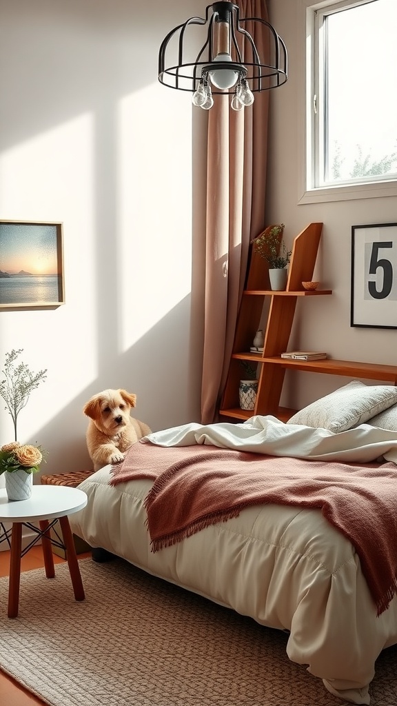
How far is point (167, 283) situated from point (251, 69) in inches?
51.3

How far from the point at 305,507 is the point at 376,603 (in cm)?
36

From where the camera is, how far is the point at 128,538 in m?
3.08

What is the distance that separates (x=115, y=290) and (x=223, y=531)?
181cm

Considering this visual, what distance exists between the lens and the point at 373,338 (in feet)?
13.3

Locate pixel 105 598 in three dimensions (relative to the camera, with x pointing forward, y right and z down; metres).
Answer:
(3.05, -0.36, 0.97)

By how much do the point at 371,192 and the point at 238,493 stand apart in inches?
77.8

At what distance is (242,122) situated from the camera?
4.34 meters

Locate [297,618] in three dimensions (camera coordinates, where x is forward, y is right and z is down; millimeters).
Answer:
(2252, 287, 770)

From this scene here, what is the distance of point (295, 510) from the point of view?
2473 millimetres

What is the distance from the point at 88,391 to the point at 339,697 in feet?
7.08

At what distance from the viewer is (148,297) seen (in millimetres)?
4242

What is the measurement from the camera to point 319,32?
4.25 meters

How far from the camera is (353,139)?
4184mm

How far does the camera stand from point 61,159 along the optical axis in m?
3.82

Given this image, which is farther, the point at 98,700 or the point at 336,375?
the point at 336,375

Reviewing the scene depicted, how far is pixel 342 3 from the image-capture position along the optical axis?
4.12 m

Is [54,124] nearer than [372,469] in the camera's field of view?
No

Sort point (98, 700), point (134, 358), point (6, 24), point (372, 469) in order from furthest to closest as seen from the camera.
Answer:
point (134, 358)
point (6, 24)
point (372, 469)
point (98, 700)

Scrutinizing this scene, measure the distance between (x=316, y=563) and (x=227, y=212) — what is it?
250cm

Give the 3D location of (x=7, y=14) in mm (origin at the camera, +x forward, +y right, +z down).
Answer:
(3570, -879, -1556)

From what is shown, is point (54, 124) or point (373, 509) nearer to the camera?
point (373, 509)

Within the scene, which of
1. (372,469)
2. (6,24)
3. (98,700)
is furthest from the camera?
(6,24)
